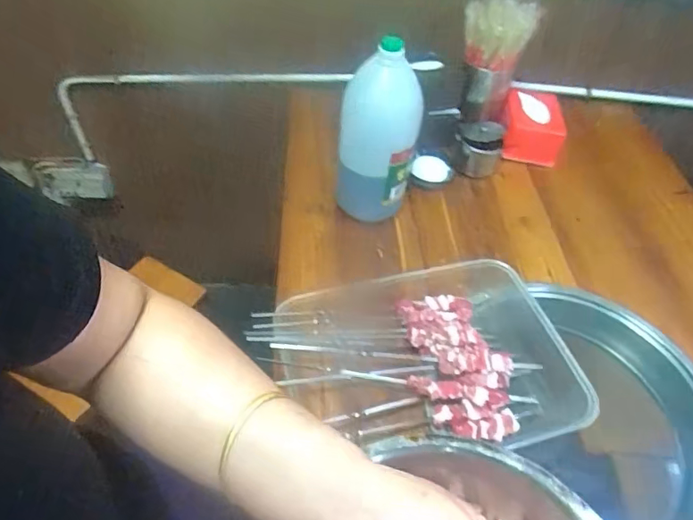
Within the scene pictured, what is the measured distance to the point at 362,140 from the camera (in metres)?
0.723

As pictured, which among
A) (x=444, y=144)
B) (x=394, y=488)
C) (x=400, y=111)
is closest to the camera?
(x=394, y=488)

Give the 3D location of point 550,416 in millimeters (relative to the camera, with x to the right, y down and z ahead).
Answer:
(250, 192, 613)

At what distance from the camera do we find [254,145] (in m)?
1.258

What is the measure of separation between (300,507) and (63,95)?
3.588 ft

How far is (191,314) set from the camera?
0.363 metres

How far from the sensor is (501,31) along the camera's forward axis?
804 millimetres

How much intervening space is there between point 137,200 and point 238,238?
0.287 meters

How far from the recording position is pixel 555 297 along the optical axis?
0.733 meters

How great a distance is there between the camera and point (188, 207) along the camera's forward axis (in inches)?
54.15

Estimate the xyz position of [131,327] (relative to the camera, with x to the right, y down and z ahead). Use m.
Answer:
(-0.145, 0.046, 0.338)

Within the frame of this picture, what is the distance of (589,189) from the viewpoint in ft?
2.926

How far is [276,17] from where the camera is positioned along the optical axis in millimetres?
1092

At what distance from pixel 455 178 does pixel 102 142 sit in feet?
3.014

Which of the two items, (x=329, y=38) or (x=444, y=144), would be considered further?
(x=329, y=38)

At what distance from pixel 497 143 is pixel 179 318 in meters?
0.657

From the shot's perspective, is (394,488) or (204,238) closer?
(394,488)

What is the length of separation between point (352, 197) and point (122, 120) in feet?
2.403

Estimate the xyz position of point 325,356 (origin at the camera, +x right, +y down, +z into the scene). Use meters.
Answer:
(-0.026, 0.120, 0.618)

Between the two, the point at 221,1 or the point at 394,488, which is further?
the point at 221,1

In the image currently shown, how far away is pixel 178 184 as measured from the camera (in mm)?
1341

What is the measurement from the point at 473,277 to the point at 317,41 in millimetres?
698

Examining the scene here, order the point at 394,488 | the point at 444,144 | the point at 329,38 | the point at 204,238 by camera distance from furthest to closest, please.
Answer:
the point at 204,238, the point at 329,38, the point at 444,144, the point at 394,488
